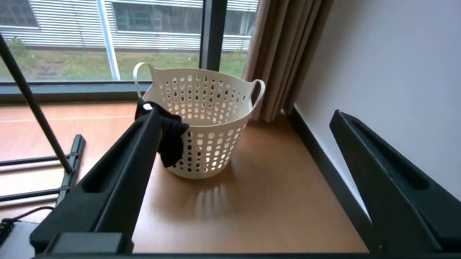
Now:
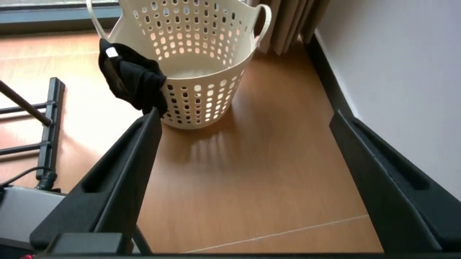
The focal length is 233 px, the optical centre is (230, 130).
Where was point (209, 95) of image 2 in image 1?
[218, 143]
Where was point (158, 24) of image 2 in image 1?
[175, 94]
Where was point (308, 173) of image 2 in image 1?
[303, 217]
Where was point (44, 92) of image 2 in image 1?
[68, 146]
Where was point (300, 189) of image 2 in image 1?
[297, 232]
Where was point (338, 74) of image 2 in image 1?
[318, 136]
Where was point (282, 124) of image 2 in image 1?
[276, 176]
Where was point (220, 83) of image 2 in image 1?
[228, 133]
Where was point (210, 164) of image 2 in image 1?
[215, 209]
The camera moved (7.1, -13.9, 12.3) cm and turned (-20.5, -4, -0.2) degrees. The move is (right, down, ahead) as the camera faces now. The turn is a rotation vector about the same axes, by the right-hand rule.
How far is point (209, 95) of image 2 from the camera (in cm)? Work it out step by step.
Same point in image 1: (218, 143)
Lens distortion: small
Without the rotation = (218, 143) rotated by (20.5, 4, 0.2) degrees = (234, 57)
Disparity in y = 57 - 95 = -38 px
Pixels from centre = 57 - 130 = -73 px
Depth = (focal length · move down - pixels from centre · move ahead) / disparity = (233 · (-13.9) - (-73) · 12.3) / (-38) = (-3238.7 - (-897.9)) / (-38) = -2340.8 / (-38) = 61.6 cm
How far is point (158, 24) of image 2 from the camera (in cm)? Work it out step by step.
Same point in image 1: (175, 94)
Lens distortion: small
Without the rotation = (175, 94) rotated by (20.5, 4, 0.2) degrees = (186, 0)
Disparity in x = 186 - 158 = 28 px
Pixels from centre = 186 - 230 = -44 px
Depth = (focal length · move right - pixels from centre · move ahead) / disparity = (233 · 7.1 - (-44) · 12.3) / 28 = (1654.3 - (-541.2)) / 28 = 2195.5 / 28 = 78.4 cm
